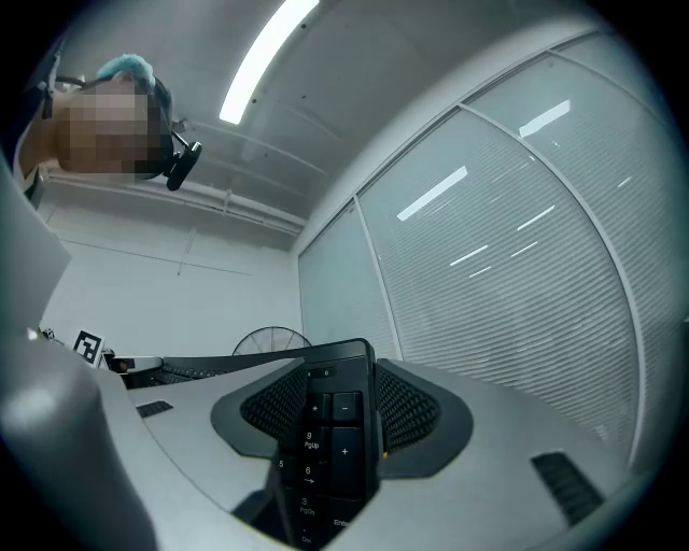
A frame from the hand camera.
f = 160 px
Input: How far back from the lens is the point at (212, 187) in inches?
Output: 43.2 in
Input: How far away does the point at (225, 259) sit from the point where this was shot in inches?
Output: 50.3 in
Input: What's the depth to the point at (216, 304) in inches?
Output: 44.7 in
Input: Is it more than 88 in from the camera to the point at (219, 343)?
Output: no
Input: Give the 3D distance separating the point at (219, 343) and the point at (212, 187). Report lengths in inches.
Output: 52.6 in
